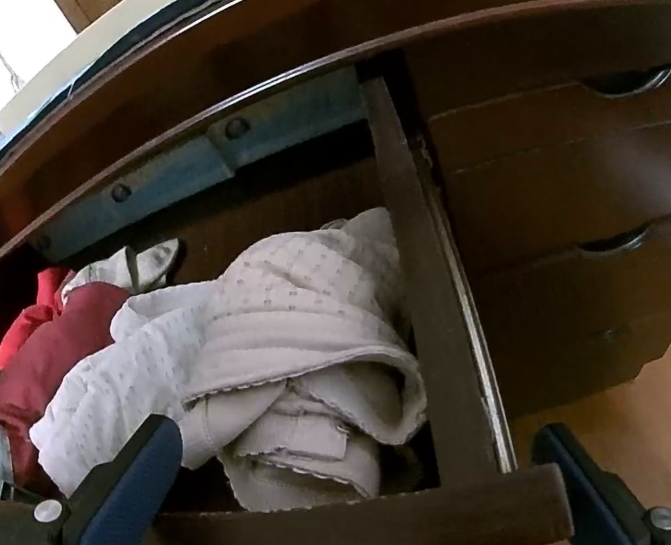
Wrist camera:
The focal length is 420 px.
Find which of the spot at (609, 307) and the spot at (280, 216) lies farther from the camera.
The spot at (609, 307)
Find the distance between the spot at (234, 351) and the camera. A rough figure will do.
12 centimetres
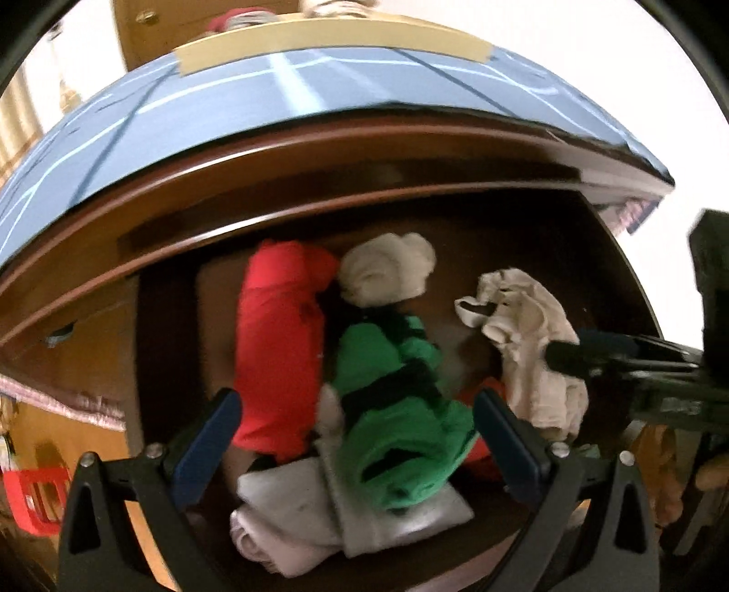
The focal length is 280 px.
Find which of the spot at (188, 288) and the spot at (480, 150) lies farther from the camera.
The spot at (188, 288)
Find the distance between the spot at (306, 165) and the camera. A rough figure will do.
10 centimetres
